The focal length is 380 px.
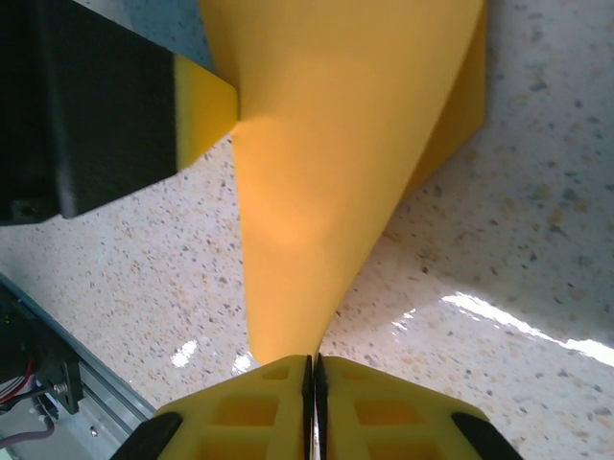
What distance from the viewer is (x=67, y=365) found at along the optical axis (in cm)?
32.8

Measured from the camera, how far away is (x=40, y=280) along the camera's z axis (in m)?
0.341

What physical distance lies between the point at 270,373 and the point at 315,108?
0.086 meters

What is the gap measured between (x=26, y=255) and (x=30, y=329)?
0.074m

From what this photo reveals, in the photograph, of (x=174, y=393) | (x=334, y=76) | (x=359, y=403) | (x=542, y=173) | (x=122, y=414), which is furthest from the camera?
(x=122, y=414)

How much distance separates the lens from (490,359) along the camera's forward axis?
0.378 feet

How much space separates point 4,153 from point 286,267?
9.6 cm

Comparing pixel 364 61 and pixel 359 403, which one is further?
pixel 364 61

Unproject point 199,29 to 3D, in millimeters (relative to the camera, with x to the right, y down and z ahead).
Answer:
(-45, -84, 153)

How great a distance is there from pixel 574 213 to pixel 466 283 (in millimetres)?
34

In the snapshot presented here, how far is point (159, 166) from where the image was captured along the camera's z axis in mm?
117

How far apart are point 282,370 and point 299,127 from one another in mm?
84

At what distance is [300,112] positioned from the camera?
0.130m

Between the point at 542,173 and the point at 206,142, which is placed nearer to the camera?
the point at 542,173

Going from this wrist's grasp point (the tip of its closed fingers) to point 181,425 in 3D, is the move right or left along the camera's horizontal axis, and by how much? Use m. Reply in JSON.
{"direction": "left", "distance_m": 0.022}

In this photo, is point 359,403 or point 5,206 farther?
point 5,206

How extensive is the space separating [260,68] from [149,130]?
0.049 metres

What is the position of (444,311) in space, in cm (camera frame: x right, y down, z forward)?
(4.4, 2.5, 12.0)

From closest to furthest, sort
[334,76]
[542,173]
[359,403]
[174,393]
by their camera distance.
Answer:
[359,403], [542,173], [334,76], [174,393]

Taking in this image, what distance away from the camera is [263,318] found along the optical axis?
0.166 metres

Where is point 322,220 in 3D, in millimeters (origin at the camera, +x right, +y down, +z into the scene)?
(5, -5, 134)

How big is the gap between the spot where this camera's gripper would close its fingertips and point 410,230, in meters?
0.055

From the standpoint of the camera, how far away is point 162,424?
0.059m

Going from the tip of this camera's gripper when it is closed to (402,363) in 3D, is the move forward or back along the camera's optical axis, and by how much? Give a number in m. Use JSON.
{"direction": "forward", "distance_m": 0.041}

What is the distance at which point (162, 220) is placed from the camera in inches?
7.92

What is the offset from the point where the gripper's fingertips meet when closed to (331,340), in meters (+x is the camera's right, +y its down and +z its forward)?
(0.008, 0.008, 0.058)

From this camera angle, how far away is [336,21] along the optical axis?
0.377 feet
